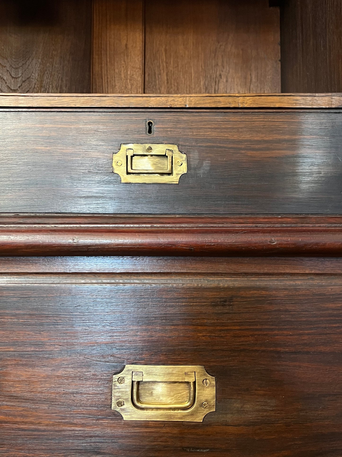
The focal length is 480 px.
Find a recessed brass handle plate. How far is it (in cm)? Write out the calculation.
Position in the image: (163, 392)
Opposite edges: (112, 392), (215, 392)
Apparent span = 215 - 112 = 103 px
Physical span ≈ 10.5 cm
Depth = focal length × physical span / apparent span = 480 × 10.5 / 103 = 48.9 cm
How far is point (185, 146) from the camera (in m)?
0.52
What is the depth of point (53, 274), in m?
0.49
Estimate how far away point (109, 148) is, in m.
0.52
